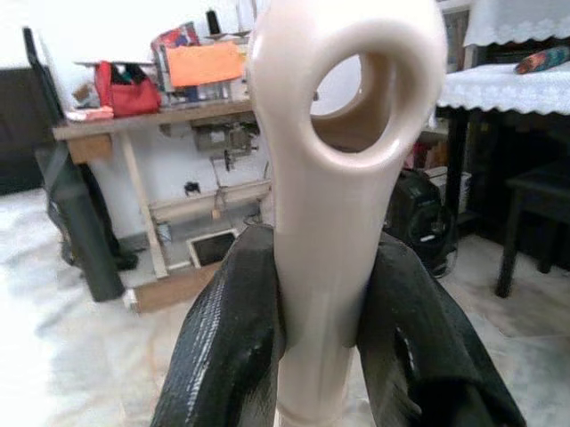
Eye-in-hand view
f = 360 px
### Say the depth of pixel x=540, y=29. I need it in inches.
Approximately 47.2 inches

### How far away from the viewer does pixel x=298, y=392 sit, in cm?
Approximately 9.2 centimetres

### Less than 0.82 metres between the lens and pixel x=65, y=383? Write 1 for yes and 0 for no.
0

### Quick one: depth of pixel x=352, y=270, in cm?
Approximately 6.8 centimetres

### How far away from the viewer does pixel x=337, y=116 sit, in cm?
Approximately 6.3 centimetres

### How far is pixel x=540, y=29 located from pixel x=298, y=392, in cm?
Approximately 153.0 centimetres

